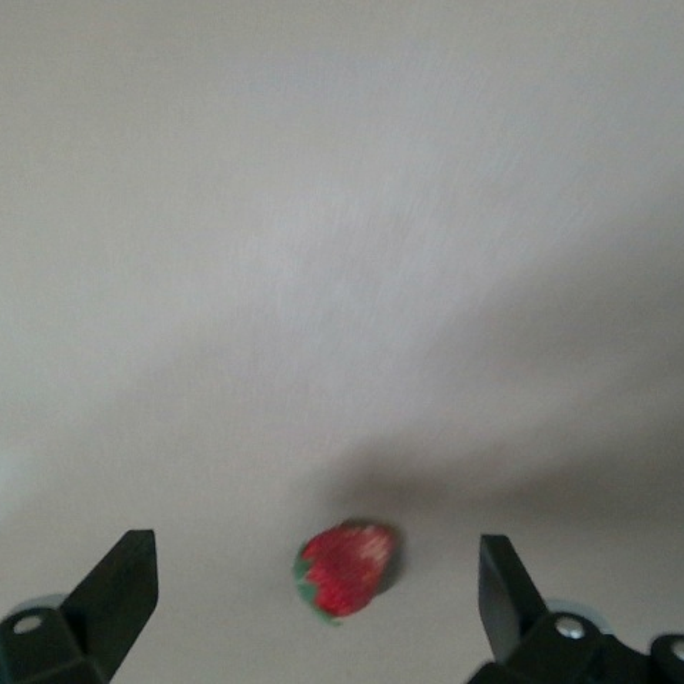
Tell the distance of the fingers tips to the small red strawberry. Use centimeters. No need to be exact. about 4 centimeters
